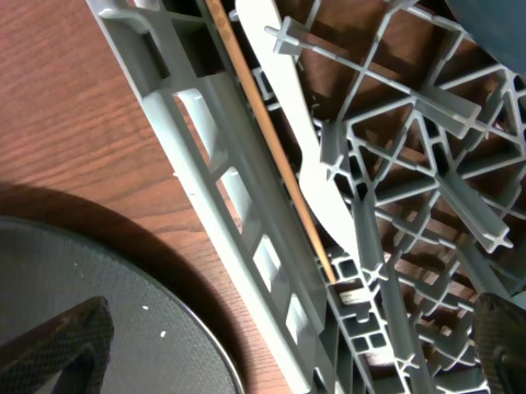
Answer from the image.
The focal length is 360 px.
how far left right up down to get on the thin wooden stick at (221, 20)
(A) left by 4.0cm, down by 7.8cm (B) left by 4.0cm, up by 7.8cm (C) right by 4.0cm, down by 7.8cm (D) right by 4.0cm, up by 7.8cm
Answer: B
How far forward must the end effector still travel before its fingertips come level with the thin wooden stick at (221, 20)?
(A) 14.4cm (B) 10.1cm (C) 20.6cm
Answer: A
